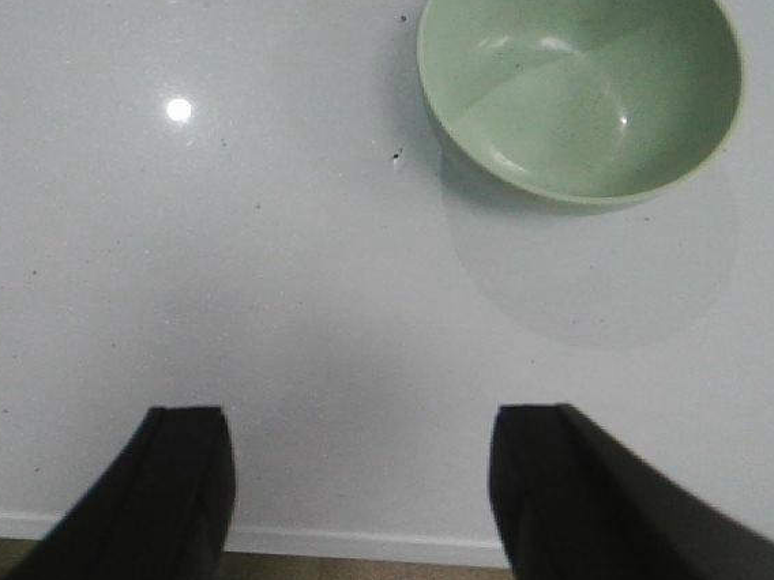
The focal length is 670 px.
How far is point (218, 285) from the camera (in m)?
0.30
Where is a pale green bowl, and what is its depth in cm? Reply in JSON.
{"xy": [585, 81], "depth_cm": 33.5}
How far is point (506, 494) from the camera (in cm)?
10.1
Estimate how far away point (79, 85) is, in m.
0.34
